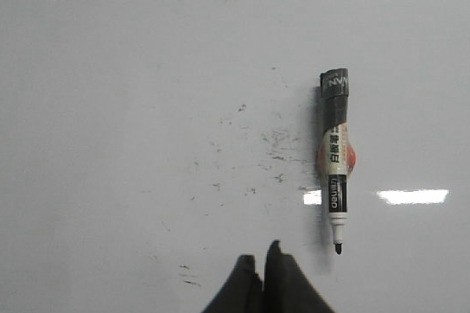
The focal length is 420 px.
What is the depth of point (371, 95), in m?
0.349
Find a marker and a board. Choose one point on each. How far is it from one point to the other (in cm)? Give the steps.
Marker: pixel (336, 173), depth ≈ 31.3 cm
Board: pixel (121, 104), depth ≈ 34.3 cm
Difference across the image ≈ 17.8 cm
Depth difference = 34.3 - 31.3 = 3.0 cm
Total distance = √(difference across the image² + depth difference²) = √(17.8² + 3.0²) = 18.1 cm
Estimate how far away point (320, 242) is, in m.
0.337
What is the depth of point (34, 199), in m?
0.339
